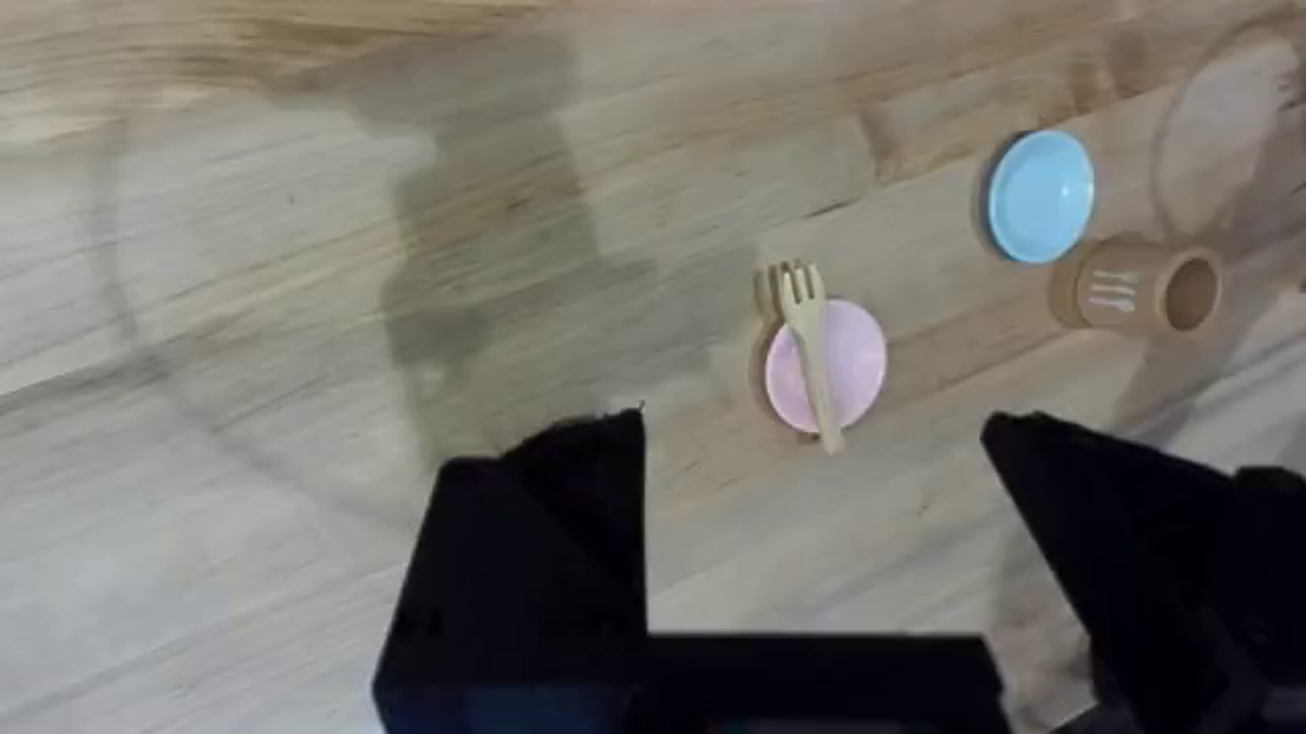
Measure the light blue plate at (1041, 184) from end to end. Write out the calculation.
Physical span: about 7.8 cm
Edges: (1040, 131), (1040, 261)
Span in pixels = 261 - 131 = 130 px
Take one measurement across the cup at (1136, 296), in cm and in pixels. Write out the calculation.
Physical span: about 5.7 cm
Edges: (1133, 333), (1142, 242)
Span in pixels = sqrt((1142 - 1133)^2 + (333 - 242)^2) = 91 px
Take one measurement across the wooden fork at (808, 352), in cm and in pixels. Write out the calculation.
Physical span: about 10.1 cm
Edges: (797, 261), (818, 429)
Span in pixels = sqrt((818 - 797)^2 + (429 - 261)^2) = 169 px
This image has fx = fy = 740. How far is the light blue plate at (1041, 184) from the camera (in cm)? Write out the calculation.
Depth = focal length * physical span / span in pixels = 740 * 7.8 / 130 = 44.4 cm
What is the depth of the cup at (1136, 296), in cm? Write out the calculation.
Depth = focal length * physical span / span in pixels = 740 * 5.7 / 91 = 46.4 cm
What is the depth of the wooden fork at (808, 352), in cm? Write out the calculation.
Depth = focal length * physical span / span in pixels = 740 * 10.1 / 169 = 44.2 cm
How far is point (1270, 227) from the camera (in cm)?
53.6
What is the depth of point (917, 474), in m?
0.48
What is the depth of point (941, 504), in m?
0.50
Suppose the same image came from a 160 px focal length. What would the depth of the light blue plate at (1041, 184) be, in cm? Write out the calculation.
Depth = focal length * physical span / span in pixels = 160 * 7.8 / 130 = 9.6 cm
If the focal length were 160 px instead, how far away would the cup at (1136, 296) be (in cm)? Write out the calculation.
Depth = focal length * physical span / span in pixels = 160 * 5.7 / 91 = 10.0 cm
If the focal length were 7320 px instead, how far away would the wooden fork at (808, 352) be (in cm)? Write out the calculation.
Depth = focal length * physical span / span in pixels = 7320 * 10.1 / 169 = 437.5 cm
